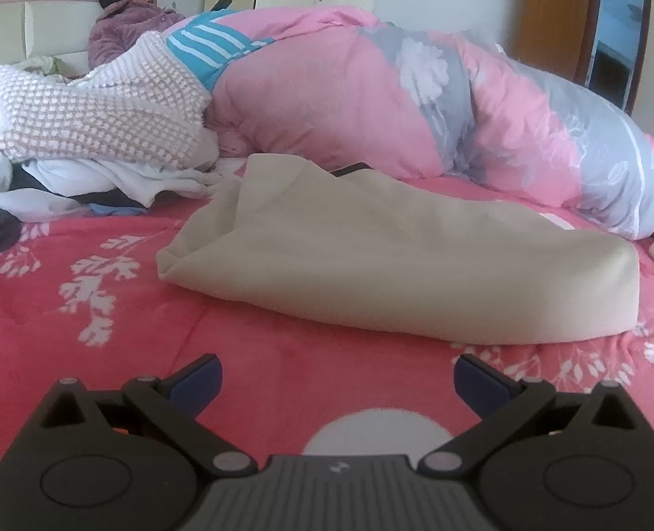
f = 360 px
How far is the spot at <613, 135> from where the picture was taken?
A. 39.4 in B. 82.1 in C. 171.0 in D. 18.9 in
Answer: D. 18.9 in
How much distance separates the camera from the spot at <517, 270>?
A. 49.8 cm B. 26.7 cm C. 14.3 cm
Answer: B. 26.7 cm
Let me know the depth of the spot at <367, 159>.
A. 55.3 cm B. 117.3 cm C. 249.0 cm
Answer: A. 55.3 cm
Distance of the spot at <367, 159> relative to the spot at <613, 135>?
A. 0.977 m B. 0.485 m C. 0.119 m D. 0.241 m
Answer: B. 0.485 m
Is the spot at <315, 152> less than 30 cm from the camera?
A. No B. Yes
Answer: A. No
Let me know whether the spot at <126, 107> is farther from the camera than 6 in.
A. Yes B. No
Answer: A. Yes
